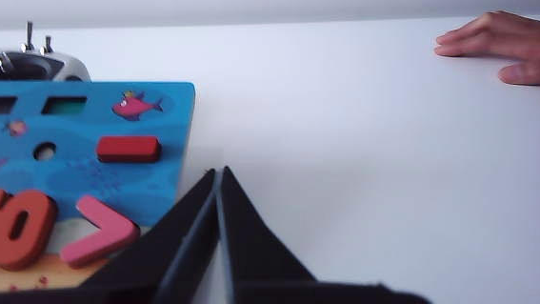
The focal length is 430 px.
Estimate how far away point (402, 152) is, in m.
0.320
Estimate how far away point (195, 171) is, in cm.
31.1
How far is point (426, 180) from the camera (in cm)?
29.3
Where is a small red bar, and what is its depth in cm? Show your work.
Position in the image: (115, 149)
Opposite edges: (96, 149), (160, 149)
Apparent span = 160 − 96 = 64 px
Real span ≈ 3.5 cm
Distance from the camera = focal length × real span ÷ apparent span = 430 × 3.5 ÷ 64 = 23.5 cm
